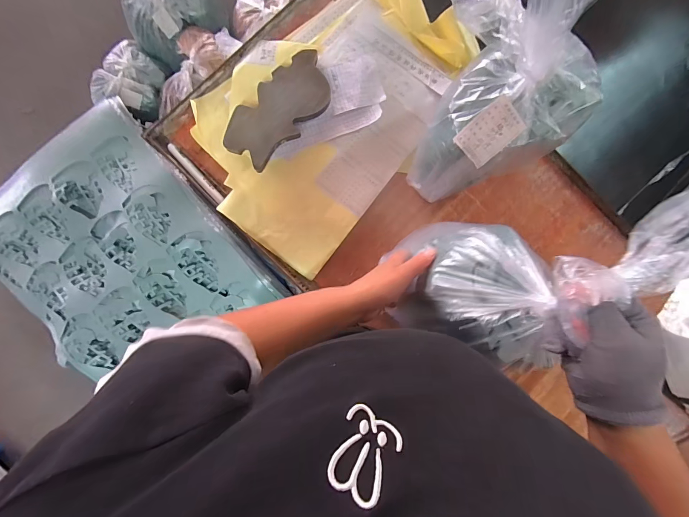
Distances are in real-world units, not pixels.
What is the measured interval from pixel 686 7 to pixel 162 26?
1.675 meters

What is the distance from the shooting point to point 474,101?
38.7cm

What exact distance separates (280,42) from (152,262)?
2.380 ft

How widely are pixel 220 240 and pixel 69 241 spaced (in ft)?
1.466

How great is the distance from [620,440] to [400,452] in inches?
8.26

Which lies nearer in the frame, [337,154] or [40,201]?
[337,154]

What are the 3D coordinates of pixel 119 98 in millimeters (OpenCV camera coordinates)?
(-730, -519, 1079)

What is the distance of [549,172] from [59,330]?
4.226 ft

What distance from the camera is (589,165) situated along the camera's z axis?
40.75 inches

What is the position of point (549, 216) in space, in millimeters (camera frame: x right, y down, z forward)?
(378, -77, 612)

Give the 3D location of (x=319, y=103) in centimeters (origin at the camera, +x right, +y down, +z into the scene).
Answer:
(-4.1, -25.3, 54.1)

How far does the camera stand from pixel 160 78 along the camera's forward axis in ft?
3.709

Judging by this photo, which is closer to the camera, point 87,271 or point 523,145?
point 523,145

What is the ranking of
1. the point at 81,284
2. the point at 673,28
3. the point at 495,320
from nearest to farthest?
the point at 495,320
the point at 81,284
the point at 673,28

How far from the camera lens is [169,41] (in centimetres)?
106.5

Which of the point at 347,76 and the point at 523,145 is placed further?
the point at 347,76

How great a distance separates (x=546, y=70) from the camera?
0.312 m

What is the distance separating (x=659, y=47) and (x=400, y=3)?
3.666 feet

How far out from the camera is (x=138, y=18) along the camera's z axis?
3.359 ft

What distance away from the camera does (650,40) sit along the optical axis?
113.0 centimetres

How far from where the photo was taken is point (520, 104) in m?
0.373

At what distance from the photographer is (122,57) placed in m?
1.096

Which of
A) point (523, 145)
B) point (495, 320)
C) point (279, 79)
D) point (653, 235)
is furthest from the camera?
point (279, 79)
